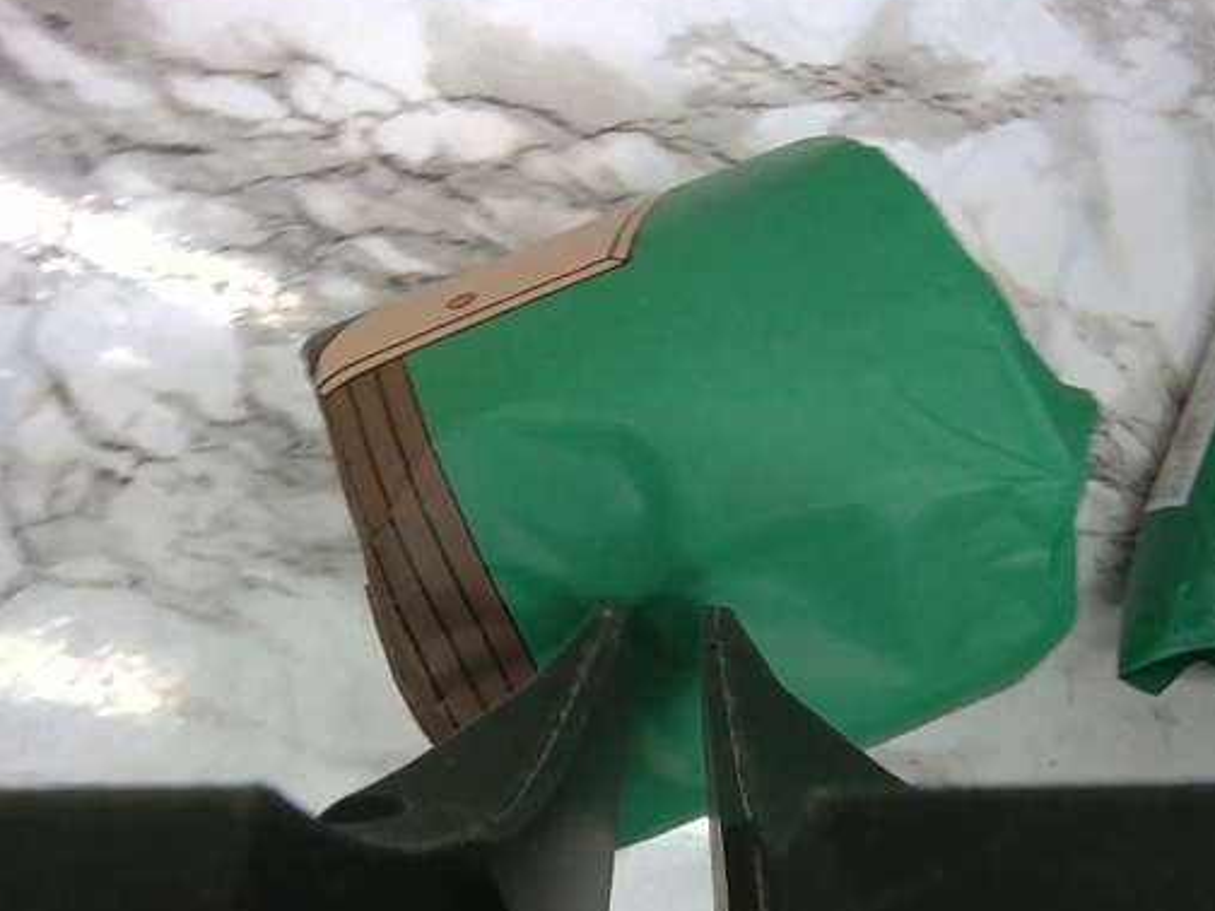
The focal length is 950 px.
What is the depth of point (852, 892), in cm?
3.2
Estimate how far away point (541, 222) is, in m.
0.235
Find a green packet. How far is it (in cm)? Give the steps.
Location: (748, 394)
Edges: (378, 627), (1035, 356)
Span in the image = sqrt((1035 - 378)**2 + (627 - 356)**2) = 711 px
Physical span ~ 11.3 cm
Distance = focal length * physical span / span in the image = 950 * 11.3 / 711 = 15.1 cm
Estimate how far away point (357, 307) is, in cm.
22.4
